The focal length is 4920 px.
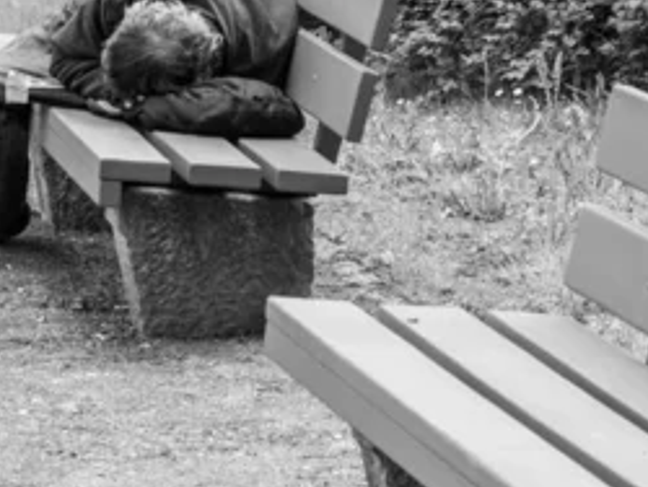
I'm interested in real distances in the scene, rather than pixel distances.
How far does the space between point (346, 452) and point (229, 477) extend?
504 millimetres

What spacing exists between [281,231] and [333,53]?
0.54m

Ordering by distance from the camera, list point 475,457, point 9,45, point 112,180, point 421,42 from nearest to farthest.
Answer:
point 475,457 → point 112,180 → point 9,45 → point 421,42

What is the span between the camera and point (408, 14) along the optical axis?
20.5 meters

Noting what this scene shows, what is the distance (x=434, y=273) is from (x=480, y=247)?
492 mm

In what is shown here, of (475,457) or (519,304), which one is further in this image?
(519,304)

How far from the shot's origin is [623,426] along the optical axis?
8533 mm

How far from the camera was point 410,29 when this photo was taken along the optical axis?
66.1 feet

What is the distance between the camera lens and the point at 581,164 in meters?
16.3

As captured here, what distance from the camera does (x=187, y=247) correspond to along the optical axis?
1314 centimetres

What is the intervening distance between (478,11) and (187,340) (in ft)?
21.4

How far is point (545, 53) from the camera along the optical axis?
18.9 m

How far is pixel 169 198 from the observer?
42.6 ft

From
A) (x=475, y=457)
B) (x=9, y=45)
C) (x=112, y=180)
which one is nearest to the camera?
(x=475, y=457)

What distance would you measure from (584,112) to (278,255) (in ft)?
14.5

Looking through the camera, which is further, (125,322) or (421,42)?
(421,42)

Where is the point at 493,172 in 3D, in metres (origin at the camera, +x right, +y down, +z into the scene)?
(0.56, -0.24, 16.30)

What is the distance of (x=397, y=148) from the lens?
1754 cm

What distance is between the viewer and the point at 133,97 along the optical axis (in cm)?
1345

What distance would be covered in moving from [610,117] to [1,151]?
16.0ft

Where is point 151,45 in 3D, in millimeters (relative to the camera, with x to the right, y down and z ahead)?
(-465, -535, 13272)

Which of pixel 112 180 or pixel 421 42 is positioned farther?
pixel 421 42

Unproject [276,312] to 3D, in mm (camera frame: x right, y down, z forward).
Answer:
(-96, 137, 9803)
